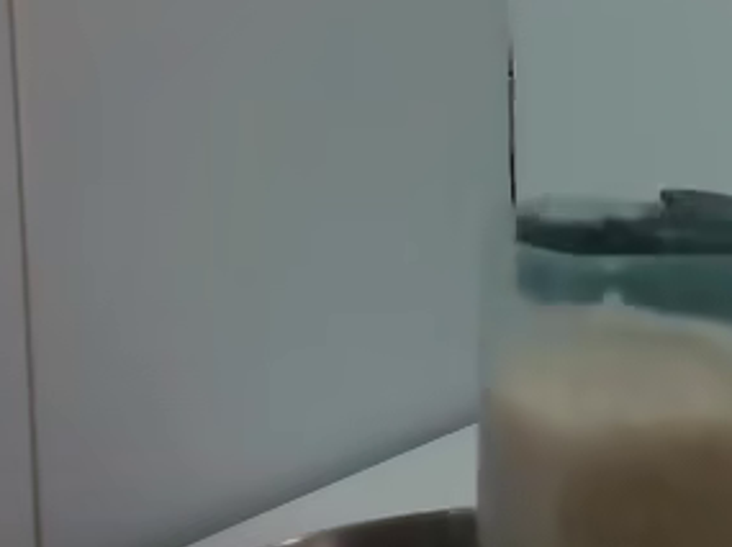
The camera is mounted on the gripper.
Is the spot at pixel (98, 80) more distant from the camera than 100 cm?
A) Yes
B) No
B)
